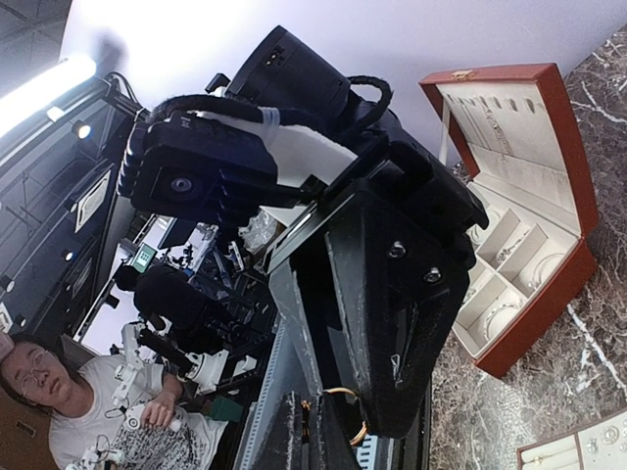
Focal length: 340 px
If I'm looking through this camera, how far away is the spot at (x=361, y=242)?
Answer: 119 mm
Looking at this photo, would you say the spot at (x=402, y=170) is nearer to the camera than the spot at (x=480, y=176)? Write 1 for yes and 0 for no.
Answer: 1
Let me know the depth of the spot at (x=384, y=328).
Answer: 114 mm
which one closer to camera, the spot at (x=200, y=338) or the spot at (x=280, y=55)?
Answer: The spot at (x=280, y=55)
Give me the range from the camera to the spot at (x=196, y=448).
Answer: 831 mm
